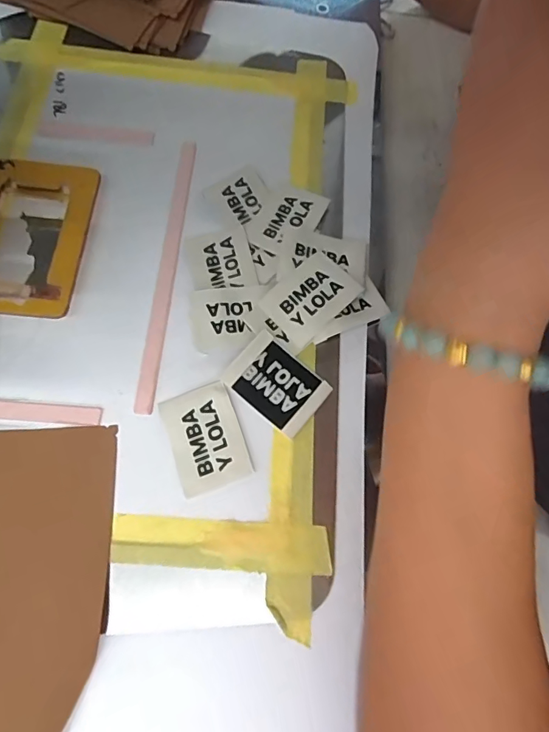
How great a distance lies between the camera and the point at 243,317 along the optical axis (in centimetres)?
29.3

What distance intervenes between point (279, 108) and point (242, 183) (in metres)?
0.085

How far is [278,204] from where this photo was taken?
12.41 inches

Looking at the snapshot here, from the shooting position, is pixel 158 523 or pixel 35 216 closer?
pixel 158 523

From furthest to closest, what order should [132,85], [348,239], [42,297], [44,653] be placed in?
[132,85], [348,239], [42,297], [44,653]

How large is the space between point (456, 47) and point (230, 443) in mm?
394

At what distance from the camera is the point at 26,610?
24.9 cm

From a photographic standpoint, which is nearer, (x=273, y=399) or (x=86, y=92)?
(x=273, y=399)

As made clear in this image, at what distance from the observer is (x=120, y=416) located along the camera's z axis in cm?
27.8

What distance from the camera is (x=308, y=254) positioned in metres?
0.302

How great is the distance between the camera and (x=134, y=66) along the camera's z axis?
0.349m

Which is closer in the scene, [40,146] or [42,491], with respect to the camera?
[42,491]

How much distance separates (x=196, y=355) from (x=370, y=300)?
0.389 feet

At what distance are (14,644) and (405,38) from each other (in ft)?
1.727

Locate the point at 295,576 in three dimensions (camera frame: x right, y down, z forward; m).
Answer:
(0.012, 0.112, 0.258)

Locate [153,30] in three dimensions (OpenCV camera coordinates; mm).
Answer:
(-95, -263, 345)

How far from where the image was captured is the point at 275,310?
29.3 cm

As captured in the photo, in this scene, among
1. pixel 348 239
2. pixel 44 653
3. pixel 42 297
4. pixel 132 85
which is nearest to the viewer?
pixel 44 653

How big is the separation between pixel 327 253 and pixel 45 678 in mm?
277

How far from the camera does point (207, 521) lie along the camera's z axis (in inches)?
10.38

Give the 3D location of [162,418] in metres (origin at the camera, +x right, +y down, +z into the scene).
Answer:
(-0.065, 0.030, 0.277)

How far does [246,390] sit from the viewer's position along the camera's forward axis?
0.927 ft

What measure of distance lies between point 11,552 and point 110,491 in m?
0.055
